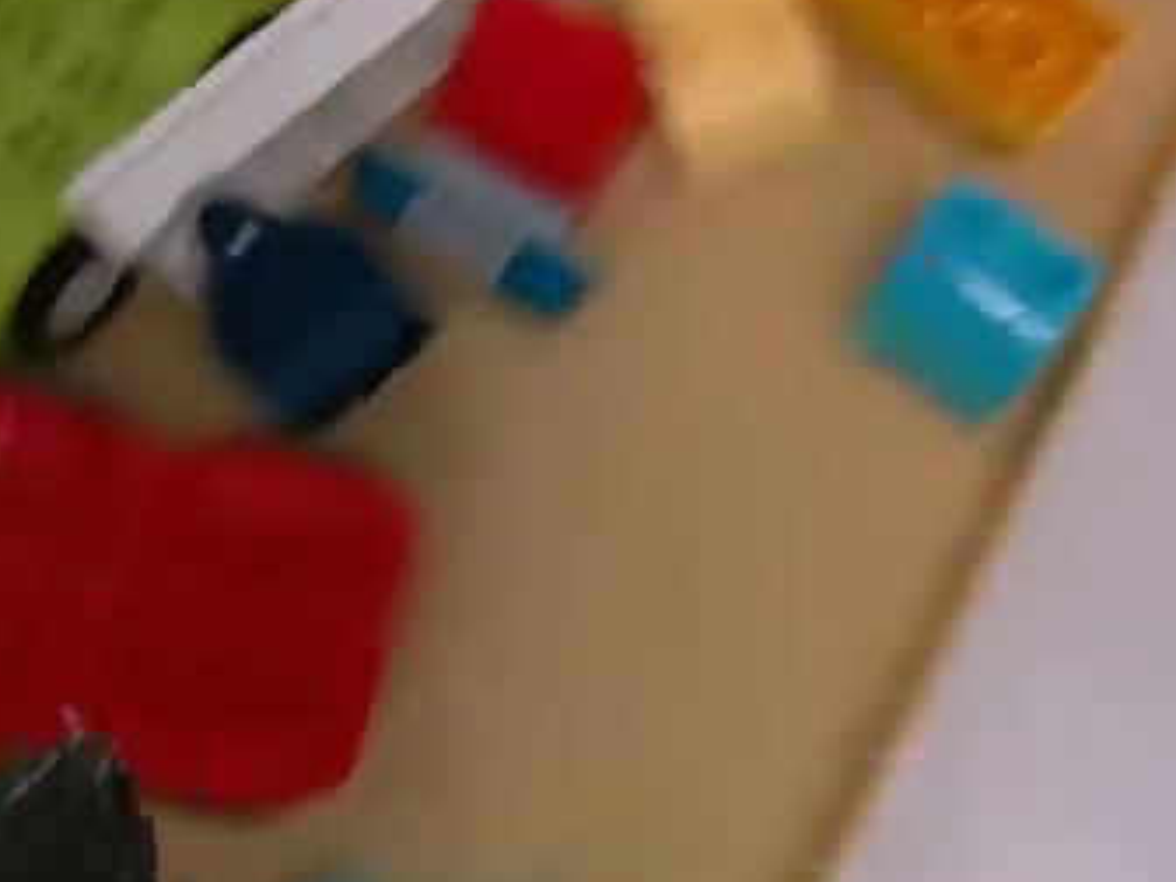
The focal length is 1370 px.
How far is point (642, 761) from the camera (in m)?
0.251
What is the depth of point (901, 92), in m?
0.283
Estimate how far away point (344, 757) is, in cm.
22.8
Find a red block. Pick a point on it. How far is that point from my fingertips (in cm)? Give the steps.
Where the fingertips would meet: at (793, 820), depth ≈ 9.5 cm
Red block: at (540, 92), depth ≈ 24.9 cm
Ahead = object depth - fingertip depth = 24.9 - 9.5 = 15.4 cm
Right of the fingertips ≈ -4.5 cm
Down from the fingertips ≈ -7.7 cm
Total distance = √(ahead² + right² + down²) = √(15.4² + (-4.5)² + (-7.7)²) = 17.8 cm
